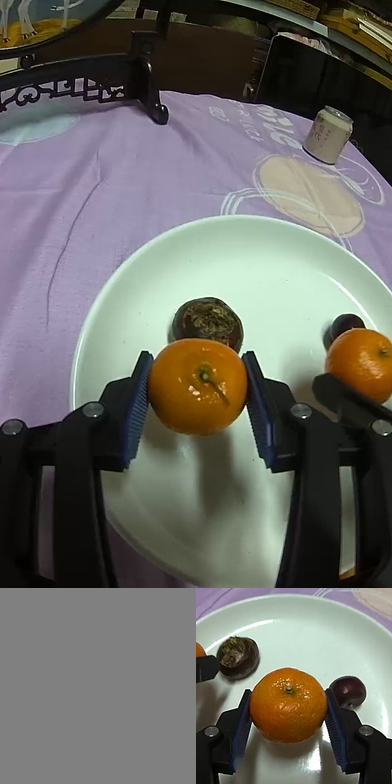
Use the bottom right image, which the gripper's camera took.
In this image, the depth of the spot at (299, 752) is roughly 149 millimetres.
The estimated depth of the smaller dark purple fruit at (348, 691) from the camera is 143 millimetres.
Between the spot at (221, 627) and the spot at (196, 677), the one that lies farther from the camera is the spot at (221, 627).
